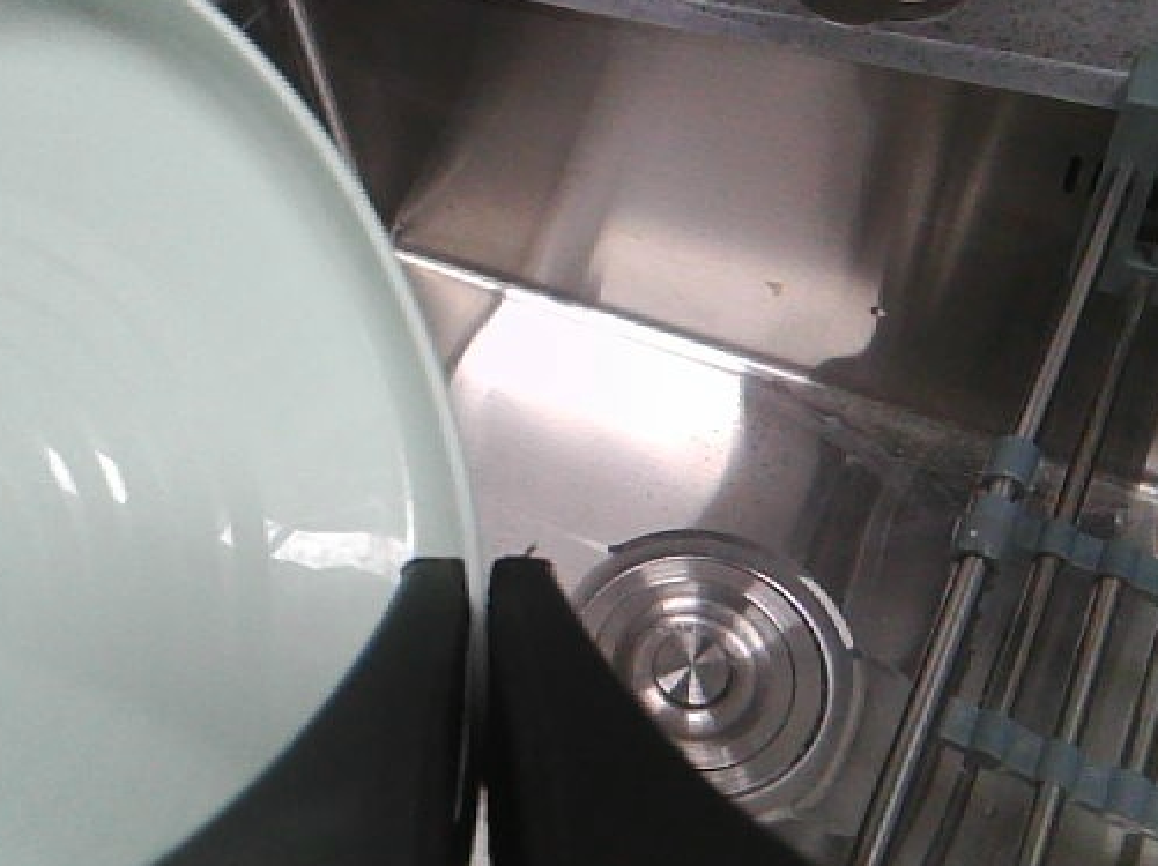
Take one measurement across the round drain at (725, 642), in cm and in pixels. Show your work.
True size: about 12.8 cm
Edge pixels: (637, 541), (832, 763)
Apparent size = sqrt((832 - 637)^2 + (763 - 541)^2) = 295 px
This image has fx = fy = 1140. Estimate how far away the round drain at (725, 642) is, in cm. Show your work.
Depth = focal length * true size / apparent size = 1140 * 12.8 / 295 = 49.5 cm
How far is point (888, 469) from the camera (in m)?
0.55
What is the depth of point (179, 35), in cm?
14.5
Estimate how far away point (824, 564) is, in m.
0.52
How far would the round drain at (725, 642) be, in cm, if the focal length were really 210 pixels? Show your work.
Depth = focal length * true size / apparent size = 210 * 12.8 / 295 = 9.1 cm
